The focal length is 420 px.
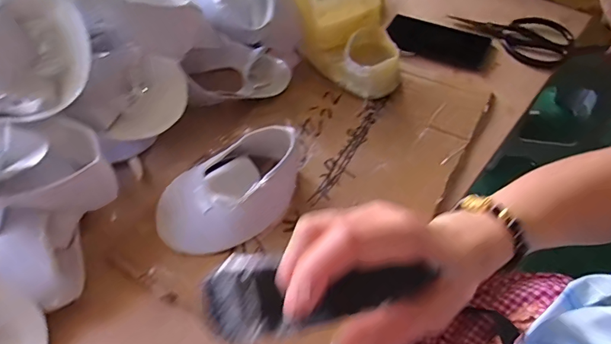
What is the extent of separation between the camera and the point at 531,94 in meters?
0.569

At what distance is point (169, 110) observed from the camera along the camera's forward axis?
1.598 ft

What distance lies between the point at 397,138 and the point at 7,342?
44.4 centimetres

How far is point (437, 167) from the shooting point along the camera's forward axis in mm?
492

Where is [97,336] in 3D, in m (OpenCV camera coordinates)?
(-0.189, 0.150, 0.393)

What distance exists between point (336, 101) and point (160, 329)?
34.7 cm

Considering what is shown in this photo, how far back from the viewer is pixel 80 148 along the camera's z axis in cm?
47.9

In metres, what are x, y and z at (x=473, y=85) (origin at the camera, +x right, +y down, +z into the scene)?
(0.233, -0.119, 0.577)

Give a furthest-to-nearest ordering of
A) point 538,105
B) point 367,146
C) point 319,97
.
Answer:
point 538,105
point 319,97
point 367,146

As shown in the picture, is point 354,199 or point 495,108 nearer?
point 354,199

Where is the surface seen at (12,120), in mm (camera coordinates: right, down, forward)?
(-295, -51, 449)

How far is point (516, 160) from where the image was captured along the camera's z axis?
131.6cm

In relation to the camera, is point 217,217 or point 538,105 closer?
point 217,217

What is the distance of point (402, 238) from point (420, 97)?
0.401 m

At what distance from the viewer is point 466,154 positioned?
0.498m

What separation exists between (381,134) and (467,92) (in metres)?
0.151

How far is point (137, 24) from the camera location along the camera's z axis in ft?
1.484

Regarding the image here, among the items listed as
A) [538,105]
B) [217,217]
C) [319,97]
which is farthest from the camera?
[538,105]

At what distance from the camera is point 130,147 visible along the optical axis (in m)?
0.535

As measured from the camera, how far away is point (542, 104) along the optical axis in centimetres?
152.0

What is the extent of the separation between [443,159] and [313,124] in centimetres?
16.9

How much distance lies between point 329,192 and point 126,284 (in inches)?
9.00
